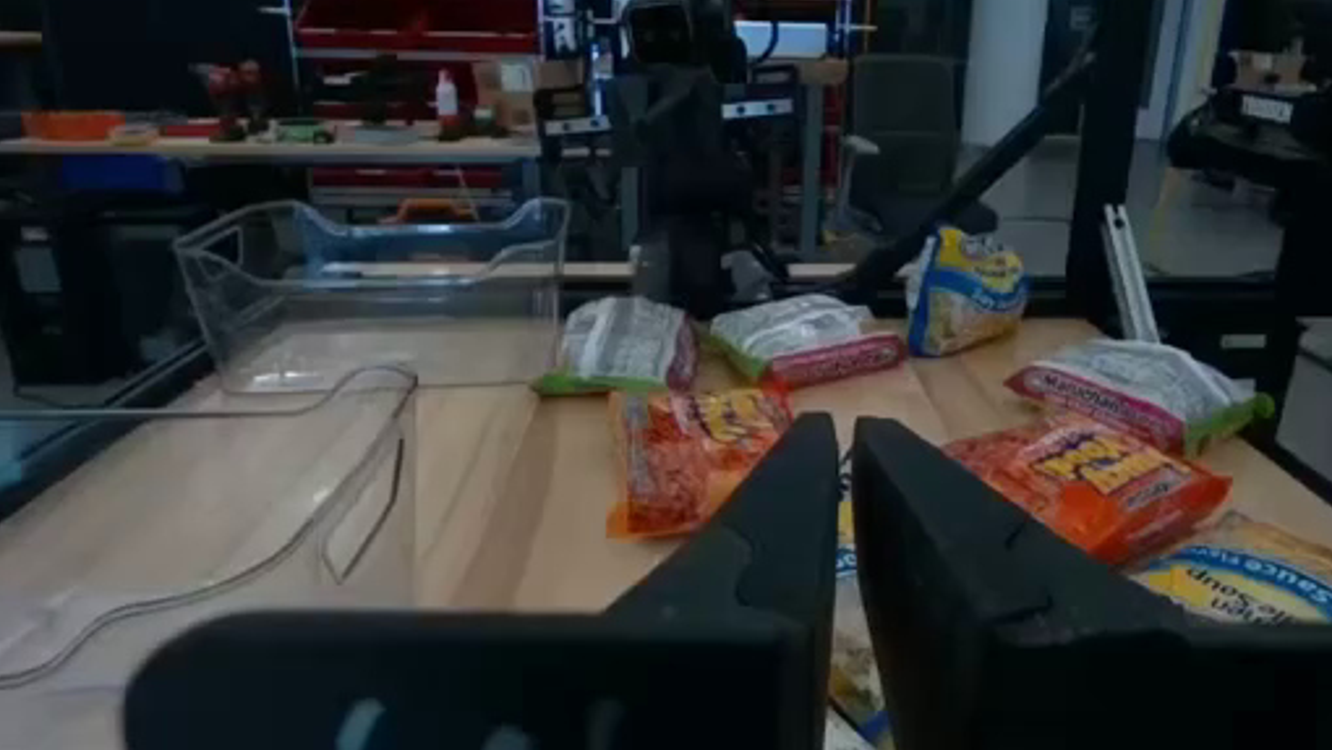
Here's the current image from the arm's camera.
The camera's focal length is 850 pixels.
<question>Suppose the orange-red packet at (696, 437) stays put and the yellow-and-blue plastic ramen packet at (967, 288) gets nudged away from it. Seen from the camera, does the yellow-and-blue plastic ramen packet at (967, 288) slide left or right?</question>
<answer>Right.</answer>
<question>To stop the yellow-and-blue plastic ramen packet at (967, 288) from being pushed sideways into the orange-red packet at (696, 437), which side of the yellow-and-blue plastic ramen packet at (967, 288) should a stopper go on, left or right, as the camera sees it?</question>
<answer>Left.</answer>
